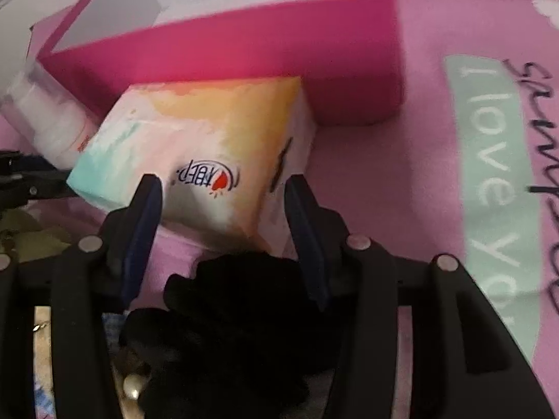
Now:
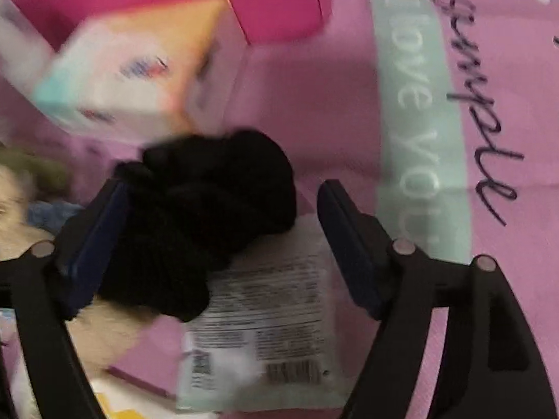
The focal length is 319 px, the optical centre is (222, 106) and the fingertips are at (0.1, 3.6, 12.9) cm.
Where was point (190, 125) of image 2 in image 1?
[261, 246]
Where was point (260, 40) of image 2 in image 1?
[330, 121]
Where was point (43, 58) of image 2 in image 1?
[76, 128]
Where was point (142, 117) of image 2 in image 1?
[201, 232]
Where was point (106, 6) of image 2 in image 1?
[150, 74]
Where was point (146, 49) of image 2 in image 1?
[204, 144]
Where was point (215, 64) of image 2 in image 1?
[286, 164]
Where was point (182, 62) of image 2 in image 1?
[252, 172]
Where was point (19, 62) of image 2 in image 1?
[49, 131]
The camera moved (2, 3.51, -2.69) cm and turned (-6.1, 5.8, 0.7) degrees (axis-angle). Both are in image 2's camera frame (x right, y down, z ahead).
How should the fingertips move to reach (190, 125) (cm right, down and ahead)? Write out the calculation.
In image 1: (261, 246)
Lens distortion: too large to triangulate
Estimated depth: about 15.8 cm
Right of the camera = (x - centre x) * depth / focal length = (190 - 222) * 15.8 / 319 = -1.6 cm
Down from the camera = (y - centre y) * depth / focal length = (125 - 106) * 15.8 / 319 = 0.9 cm
Offset = (right, down, depth) - fingertips = (-1.6, 0.9, 15.8) - (0.1, 3.6, 12.9) = (-1.7, -2.7, 2.9) cm
If I closed now, would that point be between the fingertips? no
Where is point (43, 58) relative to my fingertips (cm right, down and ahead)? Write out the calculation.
In image 1: (76, 128)
Lens distortion: too large to triangulate
Estimated depth: about 20.9 cm
Right of the camera: about -13.3 cm
Down from the camera: about -3.6 cm
Offset = (right, down, depth) - fingertips = (-13.3, -3.6, 20.9) - (0.1, 3.6, 12.9) = (-13.4, -7.2, 8.0) cm
If I closed now, would that point be between the fingertips? no
